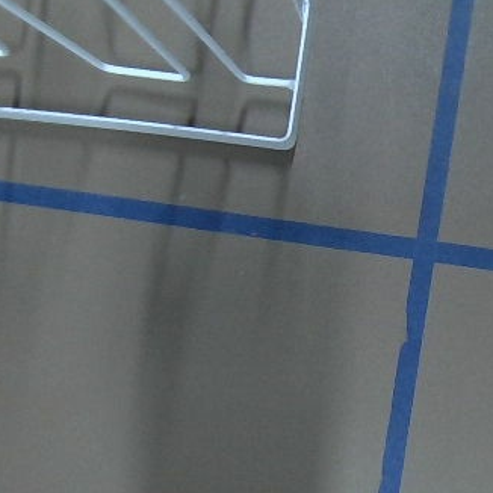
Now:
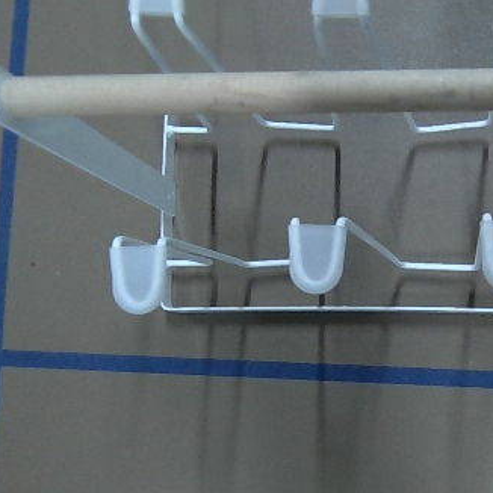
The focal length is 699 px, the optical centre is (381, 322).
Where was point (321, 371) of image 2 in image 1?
[7, 191]
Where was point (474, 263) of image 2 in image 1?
[198, 79]
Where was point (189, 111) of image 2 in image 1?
out of view
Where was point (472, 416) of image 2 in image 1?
[177, 261]
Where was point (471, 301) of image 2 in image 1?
[190, 124]
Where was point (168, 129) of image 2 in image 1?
out of view
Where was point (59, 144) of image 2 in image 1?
out of view
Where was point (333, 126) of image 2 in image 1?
out of view
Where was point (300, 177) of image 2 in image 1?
out of view
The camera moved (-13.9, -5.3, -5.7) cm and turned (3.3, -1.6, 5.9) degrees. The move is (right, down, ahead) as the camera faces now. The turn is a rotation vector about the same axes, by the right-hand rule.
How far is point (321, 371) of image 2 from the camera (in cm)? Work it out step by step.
Match in image 1: (7, 191)
Lens distortion: small
With the camera's turn undone = (7, 191) rotated by (-3.3, 1.6, -5.9) degrees = (25, 271)
Parallax in x = 25 - 321 = -296 px
Pixels from centre = 25 - 381 = -356 px
Depth = (focal length × move right - pixels from centre × move ahead) / parallax = (699 × (-13.9) - (-356) × (-5.7)) / (-296) = (-9716.1 - 2029.2) / (-296) = -11745.3 / (-296) = 39.7 cm
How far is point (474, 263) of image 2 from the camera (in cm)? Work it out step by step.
Match in image 1: (198, 79)
Lens distortion: small
With the camera's turn undone = (198, 79) rotated by (-3.3, 1.6, -5.9) degrees = (200, 143)
Parallax in x = 200 - 474 = -274 px
Pixels from centre = 200 - 381 = -181 px
Depth = (focal length × move right - pixels from centre × move ahead) / parallax = (699 × (-13.9) - (-181) × (-5.7)) / (-274) = (-9716.1 - 1031.7) / (-274) = -10747.8 / (-274) = 39.2 cm
